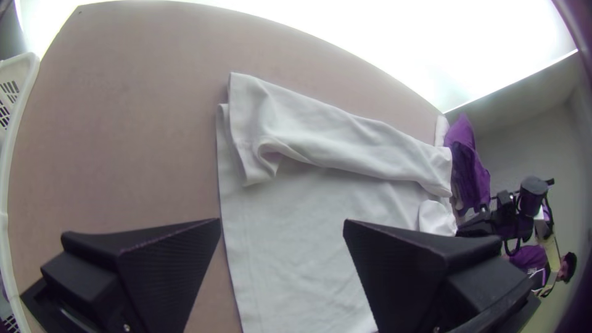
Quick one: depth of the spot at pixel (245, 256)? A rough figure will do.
around 209 mm
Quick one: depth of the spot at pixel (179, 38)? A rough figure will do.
around 229 mm
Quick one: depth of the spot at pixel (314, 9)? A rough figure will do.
around 404 mm
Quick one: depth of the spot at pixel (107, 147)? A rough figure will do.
around 165 mm
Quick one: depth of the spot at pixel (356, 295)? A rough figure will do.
around 263 mm
